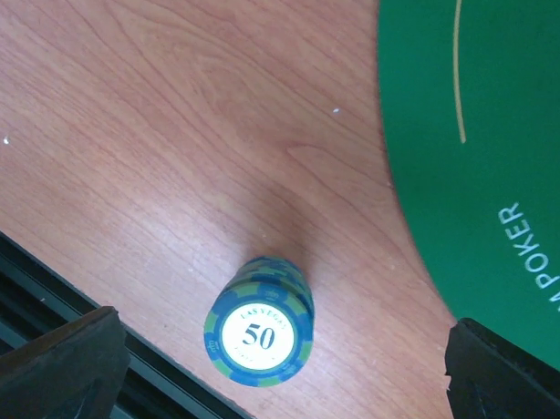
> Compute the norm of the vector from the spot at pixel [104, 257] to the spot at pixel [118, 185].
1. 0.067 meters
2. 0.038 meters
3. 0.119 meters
2.
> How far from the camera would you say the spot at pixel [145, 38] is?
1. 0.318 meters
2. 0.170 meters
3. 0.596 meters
2.
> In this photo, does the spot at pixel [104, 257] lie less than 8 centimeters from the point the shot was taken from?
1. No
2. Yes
1.
